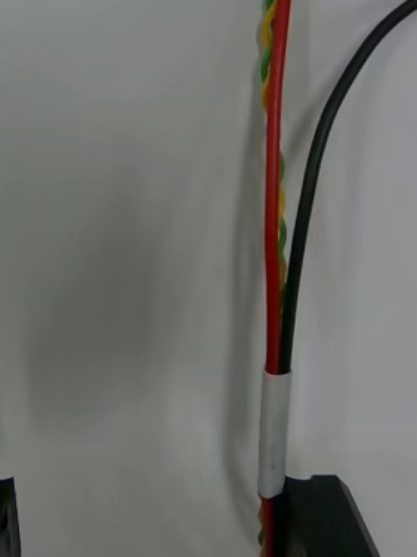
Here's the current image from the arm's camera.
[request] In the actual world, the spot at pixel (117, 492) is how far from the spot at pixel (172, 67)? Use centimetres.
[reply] around 8cm
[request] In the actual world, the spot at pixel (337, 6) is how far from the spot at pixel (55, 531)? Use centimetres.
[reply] around 11cm
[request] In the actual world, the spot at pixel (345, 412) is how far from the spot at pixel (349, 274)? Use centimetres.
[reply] around 3cm
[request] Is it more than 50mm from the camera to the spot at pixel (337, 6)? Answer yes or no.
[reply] yes
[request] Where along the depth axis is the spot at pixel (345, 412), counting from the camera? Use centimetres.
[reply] around 12cm
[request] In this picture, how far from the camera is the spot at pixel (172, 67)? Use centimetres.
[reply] around 8cm
